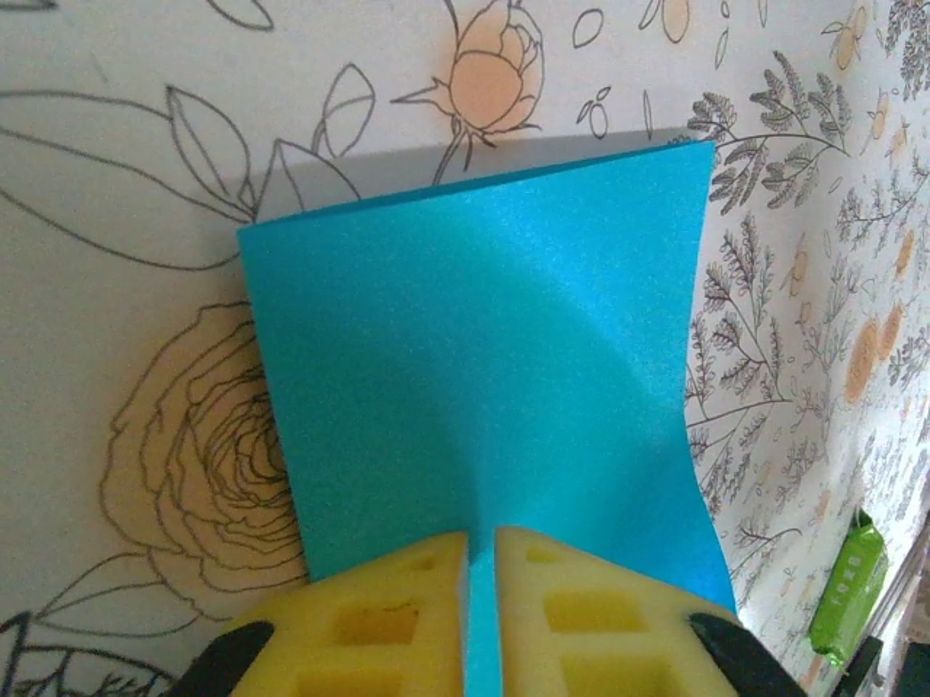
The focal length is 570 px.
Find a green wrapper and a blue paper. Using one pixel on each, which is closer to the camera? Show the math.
Green wrapper: pixel (853, 587), depth ≈ 29.5 cm
Blue paper: pixel (472, 341), depth ≈ 8.2 cm
Depths: 8.2 < 29.5
Answer: blue paper
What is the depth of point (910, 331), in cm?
29.8
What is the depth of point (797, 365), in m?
0.188
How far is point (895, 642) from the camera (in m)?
0.563
